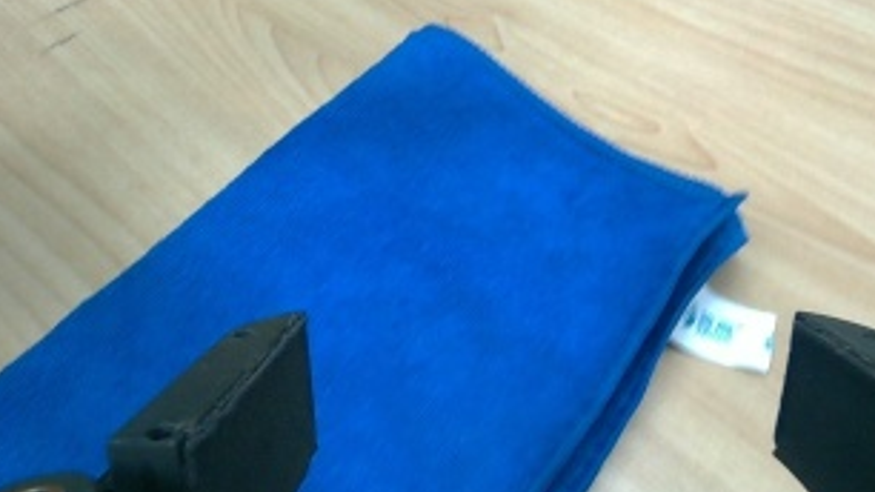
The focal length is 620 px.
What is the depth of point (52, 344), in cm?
18.8
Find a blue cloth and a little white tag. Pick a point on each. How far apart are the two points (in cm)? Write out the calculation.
Blue cloth: pixel (493, 256), depth ≈ 20.1 cm
Little white tag: pixel (724, 330), depth ≈ 19.0 cm
Gap across the image ≈ 7.5 cm
Depth gap = 20.1 - 19.0 = 1.1 cm
Distance = √(gap across the image² + depth gap²) = √(7.5² + 1.1²) = 7.6 cm
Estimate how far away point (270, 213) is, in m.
0.211
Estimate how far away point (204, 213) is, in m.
0.212
